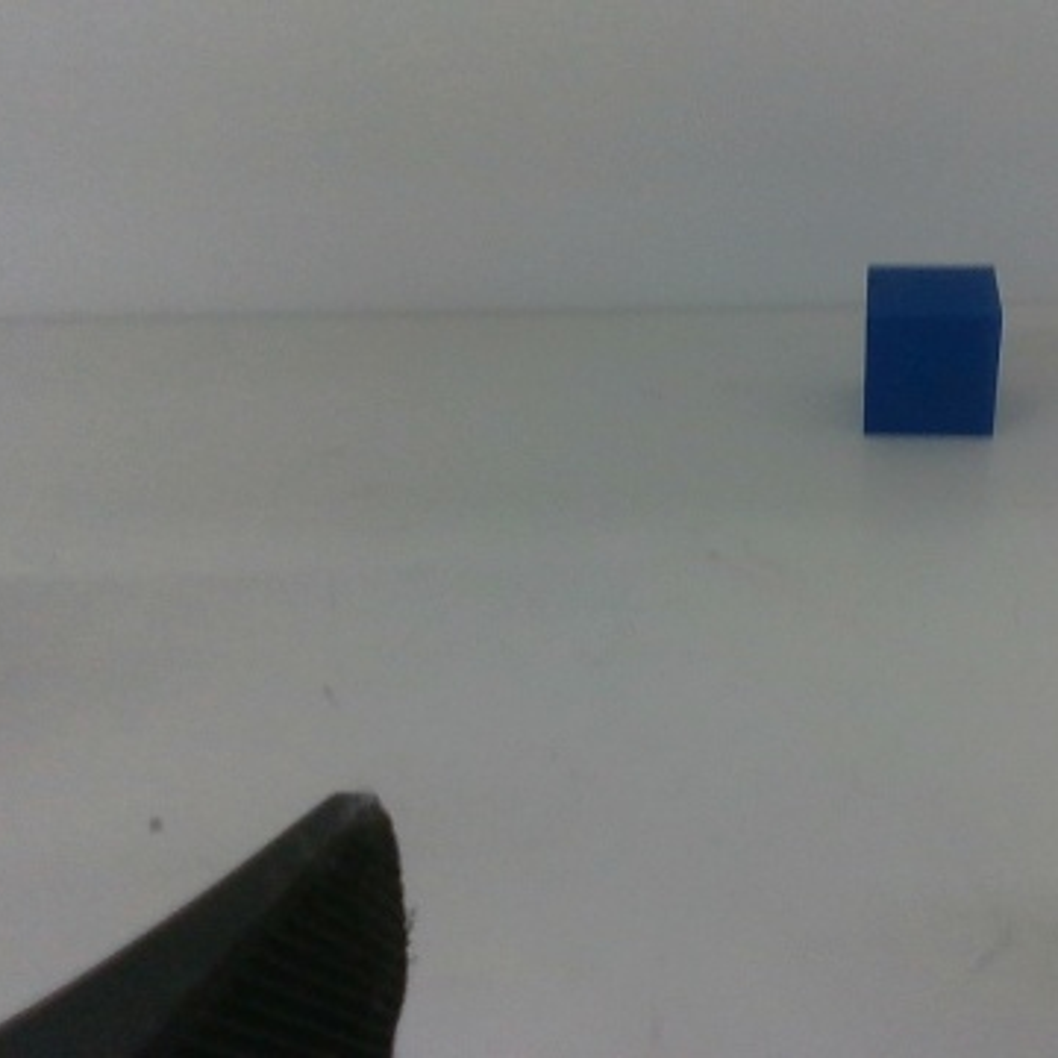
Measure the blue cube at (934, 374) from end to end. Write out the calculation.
Actual size ~ 6.8 cm
Endpoints: (934, 265), (934, 436)
Size in pixels = 436 - 265 = 171 px
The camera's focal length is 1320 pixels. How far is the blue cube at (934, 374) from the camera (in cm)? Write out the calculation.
Distance = focal length * actual size / size in pixels = 1320 * 6.8 / 171 = 52.5 cm
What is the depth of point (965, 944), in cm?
30.0
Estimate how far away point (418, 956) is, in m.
0.30
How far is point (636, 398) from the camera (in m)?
0.56
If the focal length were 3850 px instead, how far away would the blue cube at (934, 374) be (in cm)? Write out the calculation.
Distance = focal length * actual size / size in pixels = 3850 * 6.8 / 171 = 153.1 cm
